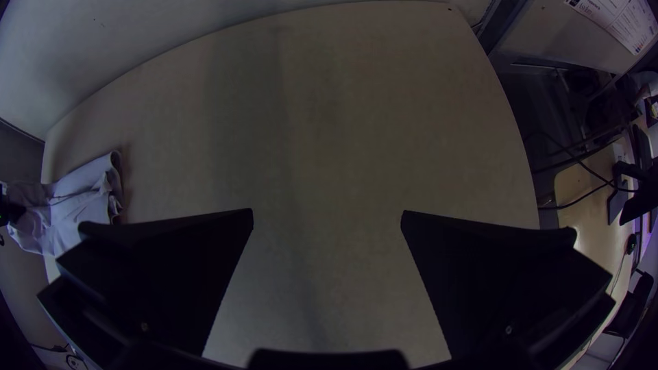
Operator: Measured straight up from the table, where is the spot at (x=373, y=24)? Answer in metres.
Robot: 0.000
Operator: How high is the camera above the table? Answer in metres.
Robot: 0.250
